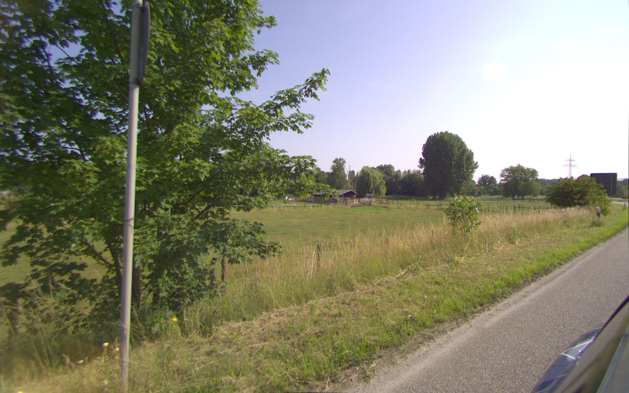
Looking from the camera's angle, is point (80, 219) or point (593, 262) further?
point (593, 262)

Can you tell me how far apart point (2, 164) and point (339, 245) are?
15.3 m

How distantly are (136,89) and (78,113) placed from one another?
13.0 ft

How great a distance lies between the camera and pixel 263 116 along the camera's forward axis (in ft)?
17.9

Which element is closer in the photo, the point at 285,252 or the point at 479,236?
the point at 479,236

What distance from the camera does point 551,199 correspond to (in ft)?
103

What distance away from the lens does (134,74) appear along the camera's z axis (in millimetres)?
2407

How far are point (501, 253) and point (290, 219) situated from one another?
3184 cm

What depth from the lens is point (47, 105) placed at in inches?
165

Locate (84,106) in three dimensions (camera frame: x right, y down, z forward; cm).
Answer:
(-312, -114, 449)

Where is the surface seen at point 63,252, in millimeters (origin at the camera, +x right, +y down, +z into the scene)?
(-3828, 892, 5033)

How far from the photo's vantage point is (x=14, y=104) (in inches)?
148

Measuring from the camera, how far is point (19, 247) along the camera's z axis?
4777mm

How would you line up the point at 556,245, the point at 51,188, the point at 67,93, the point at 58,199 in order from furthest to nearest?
1. the point at 556,245
2. the point at 51,188
3. the point at 67,93
4. the point at 58,199

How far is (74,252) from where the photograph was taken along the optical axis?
15.8 ft

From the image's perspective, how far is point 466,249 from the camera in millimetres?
8645

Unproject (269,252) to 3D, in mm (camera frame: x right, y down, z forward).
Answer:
(-2203, 3082, 17369)

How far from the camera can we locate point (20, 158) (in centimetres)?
516

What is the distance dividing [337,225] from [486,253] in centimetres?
2336

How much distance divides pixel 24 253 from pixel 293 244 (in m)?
16.2

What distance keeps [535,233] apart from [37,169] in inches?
616

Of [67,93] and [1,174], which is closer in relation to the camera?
[1,174]

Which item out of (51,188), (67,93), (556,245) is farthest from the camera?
(556,245)
